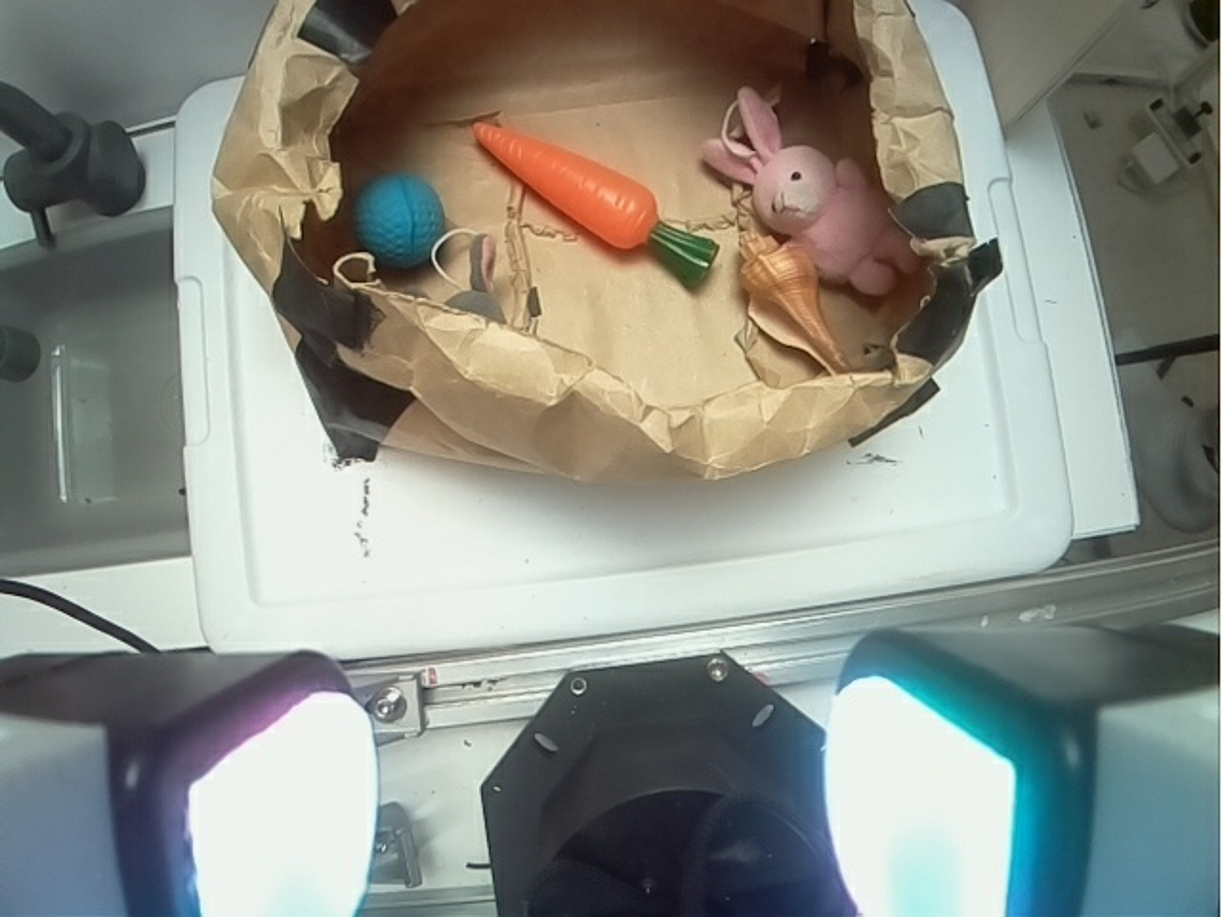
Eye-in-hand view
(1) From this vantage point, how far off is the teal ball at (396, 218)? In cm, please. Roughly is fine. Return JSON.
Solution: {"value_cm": 27}
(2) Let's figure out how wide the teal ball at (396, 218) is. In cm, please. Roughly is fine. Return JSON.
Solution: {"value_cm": 4}
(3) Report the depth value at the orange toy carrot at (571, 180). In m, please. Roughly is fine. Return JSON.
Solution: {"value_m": 0.28}
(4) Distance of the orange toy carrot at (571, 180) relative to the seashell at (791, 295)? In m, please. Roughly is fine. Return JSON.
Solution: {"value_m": 0.11}
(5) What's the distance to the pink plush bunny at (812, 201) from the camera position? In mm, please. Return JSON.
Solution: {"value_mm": 263}
